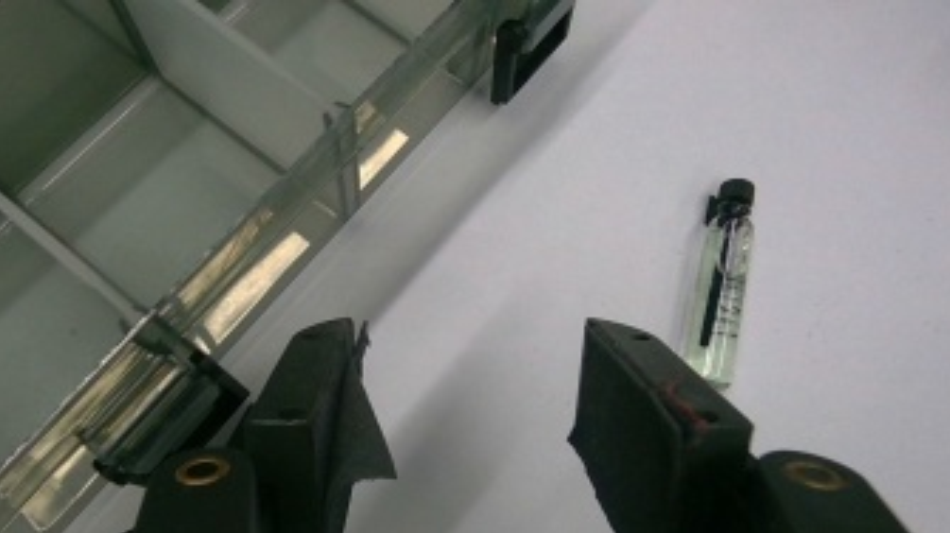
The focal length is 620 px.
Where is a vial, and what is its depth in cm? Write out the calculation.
Position in the image: (721, 284)
Edge pixels: (695, 279), (745, 286)
Span in the image = √((745 - 695)² + (286 - 279)²) = 50 px
True span ≈ 1.2 cm
Distance from the camera = focal length × true span / span in the image = 620 × 1.2 / 50 = 14.9 cm
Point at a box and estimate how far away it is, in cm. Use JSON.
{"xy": [63, 214], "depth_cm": 14.3}
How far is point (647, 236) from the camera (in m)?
0.152
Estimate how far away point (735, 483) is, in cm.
6.8
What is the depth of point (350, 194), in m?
0.133
